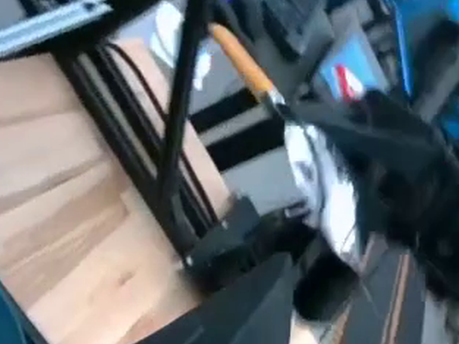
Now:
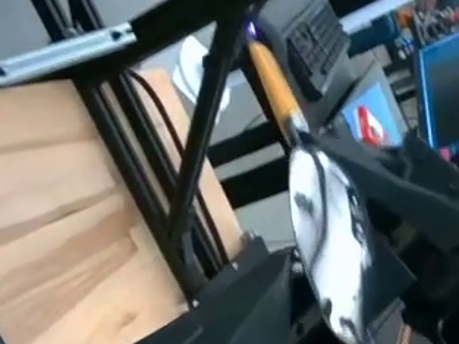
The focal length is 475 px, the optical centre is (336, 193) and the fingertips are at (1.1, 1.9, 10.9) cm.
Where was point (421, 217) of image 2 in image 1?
[386, 155]
